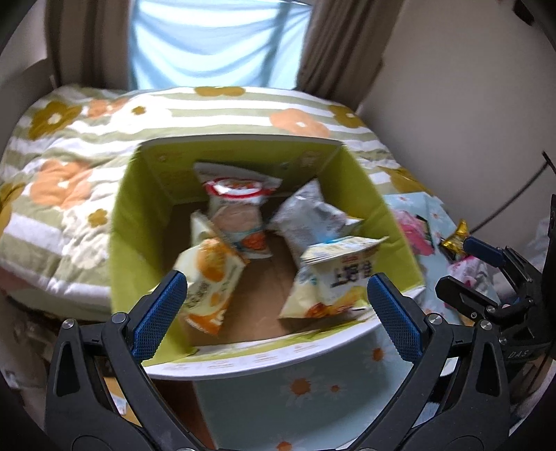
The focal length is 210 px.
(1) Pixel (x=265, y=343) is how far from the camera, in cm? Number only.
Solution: 21.6
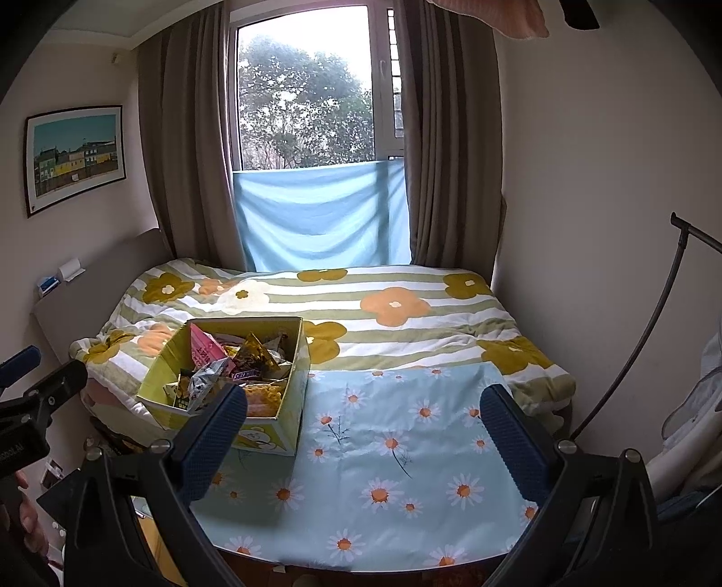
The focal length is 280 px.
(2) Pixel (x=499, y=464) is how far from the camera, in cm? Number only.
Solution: 37.0
